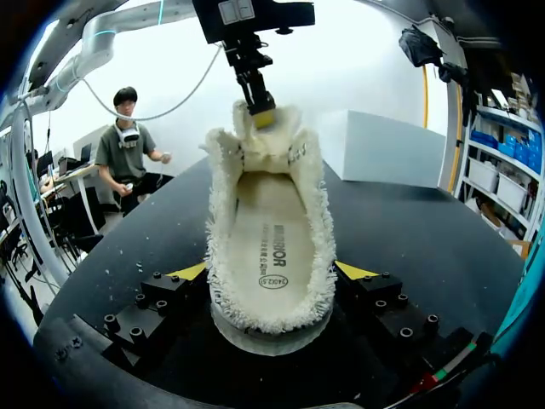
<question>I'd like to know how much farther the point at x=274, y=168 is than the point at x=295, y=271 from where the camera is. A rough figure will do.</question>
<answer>0.08 metres</answer>
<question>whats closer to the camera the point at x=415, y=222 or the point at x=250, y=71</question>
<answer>The point at x=250, y=71</answer>
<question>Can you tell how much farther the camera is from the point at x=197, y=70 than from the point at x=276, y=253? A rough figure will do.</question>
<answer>1.02 metres</answer>
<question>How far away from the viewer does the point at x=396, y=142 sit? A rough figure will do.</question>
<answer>0.30 metres</answer>
